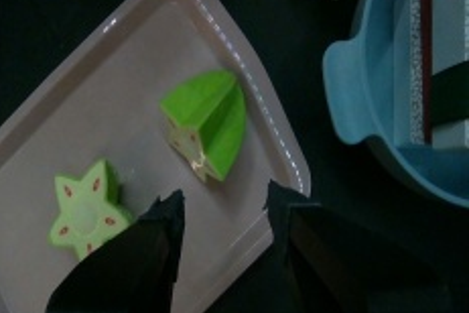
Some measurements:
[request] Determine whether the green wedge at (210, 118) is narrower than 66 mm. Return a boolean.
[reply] true
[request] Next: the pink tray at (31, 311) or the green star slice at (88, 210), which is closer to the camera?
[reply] the green star slice
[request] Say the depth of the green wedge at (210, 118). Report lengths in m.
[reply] around 0.168 m
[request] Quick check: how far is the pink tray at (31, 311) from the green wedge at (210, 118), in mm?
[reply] around 149 mm
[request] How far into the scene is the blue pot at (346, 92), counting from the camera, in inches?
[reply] around 6.0 in
